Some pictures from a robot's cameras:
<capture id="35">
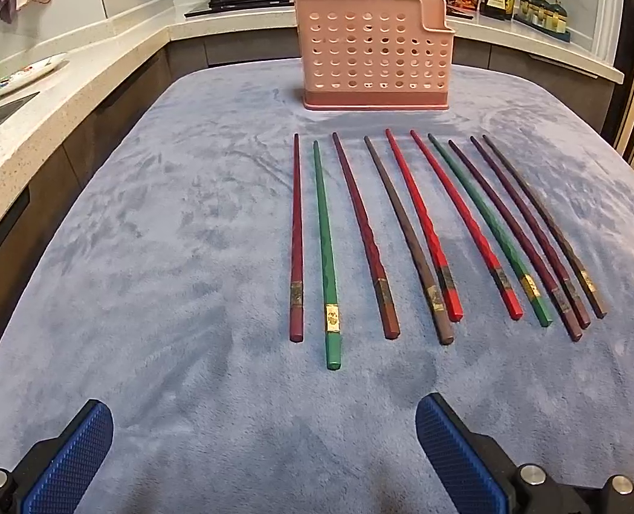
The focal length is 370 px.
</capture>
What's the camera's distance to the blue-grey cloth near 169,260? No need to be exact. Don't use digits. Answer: twenty-five centimetres
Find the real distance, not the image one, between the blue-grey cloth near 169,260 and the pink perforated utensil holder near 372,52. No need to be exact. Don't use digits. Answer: thirty-one centimetres
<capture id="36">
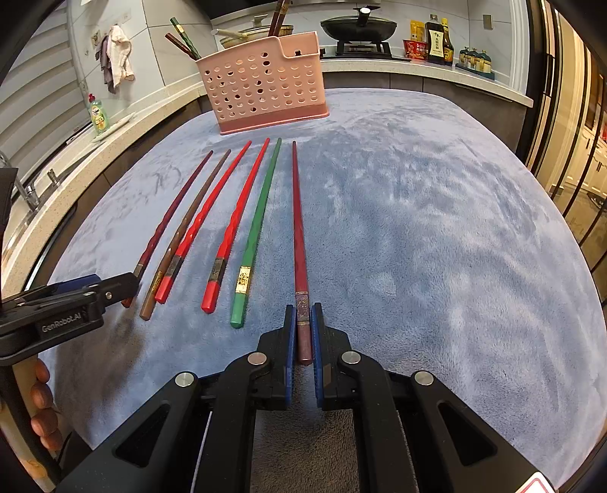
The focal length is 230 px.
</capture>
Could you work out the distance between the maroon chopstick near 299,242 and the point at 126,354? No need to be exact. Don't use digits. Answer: fifteen centimetres
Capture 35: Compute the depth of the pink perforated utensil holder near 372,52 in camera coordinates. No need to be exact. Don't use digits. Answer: thirty-seven centimetres
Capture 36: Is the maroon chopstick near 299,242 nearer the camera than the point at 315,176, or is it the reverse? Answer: the maroon chopstick near 299,242
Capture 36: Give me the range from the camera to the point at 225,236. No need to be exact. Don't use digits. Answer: seventeen centimetres
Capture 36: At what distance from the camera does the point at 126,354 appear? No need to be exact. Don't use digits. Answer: twelve centimetres
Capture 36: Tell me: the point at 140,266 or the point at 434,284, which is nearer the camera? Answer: the point at 434,284
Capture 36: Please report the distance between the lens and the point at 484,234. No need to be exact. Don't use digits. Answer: fourteen centimetres
